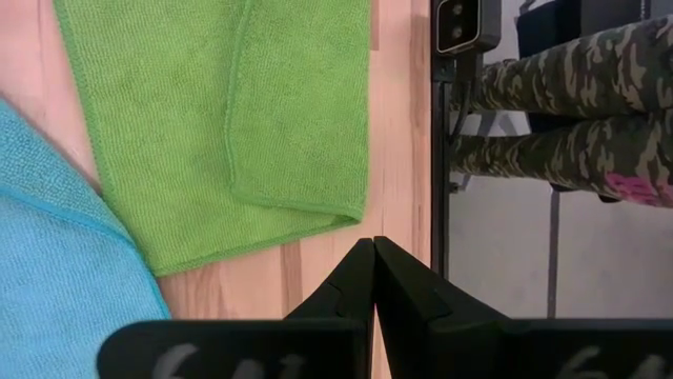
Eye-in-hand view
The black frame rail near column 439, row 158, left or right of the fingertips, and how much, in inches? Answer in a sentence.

The side offset from the fingertips to the black frame rail near column 439, row 158 works out to 3.2 inches right.

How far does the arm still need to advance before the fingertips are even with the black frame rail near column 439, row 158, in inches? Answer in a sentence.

Along where the gripper points, the separation between its tips and the black frame rail near column 439, row 158 is 8.3 inches.

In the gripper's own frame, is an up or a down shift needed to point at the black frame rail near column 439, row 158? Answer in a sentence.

For pointing at the black frame rail near column 439, row 158, the required vertical shift in the tool frame is down.

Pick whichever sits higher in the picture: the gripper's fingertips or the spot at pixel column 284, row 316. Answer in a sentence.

In the picture, the gripper's fingertips appear higher than the spot at pixel column 284, row 316.

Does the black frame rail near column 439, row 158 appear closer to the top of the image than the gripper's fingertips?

Yes.

